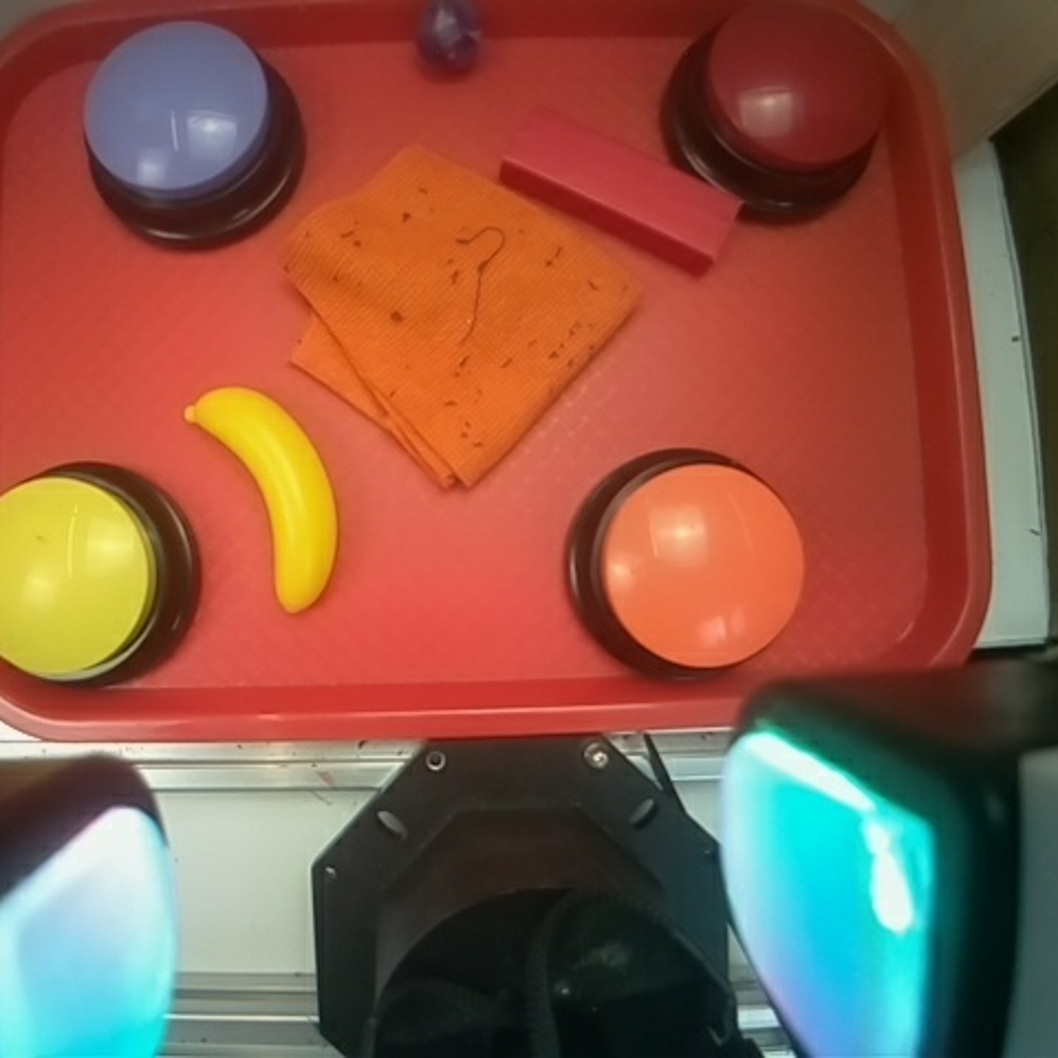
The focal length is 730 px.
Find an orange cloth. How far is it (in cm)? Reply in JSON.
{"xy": [461, 309], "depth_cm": 26.7}
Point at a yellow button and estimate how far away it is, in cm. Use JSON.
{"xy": [65, 571], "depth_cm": 24.5}
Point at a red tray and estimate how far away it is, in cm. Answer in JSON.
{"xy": [439, 640], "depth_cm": 28.1}
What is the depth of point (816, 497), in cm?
28.6
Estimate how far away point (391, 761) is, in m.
0.277
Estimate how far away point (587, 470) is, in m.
0.284
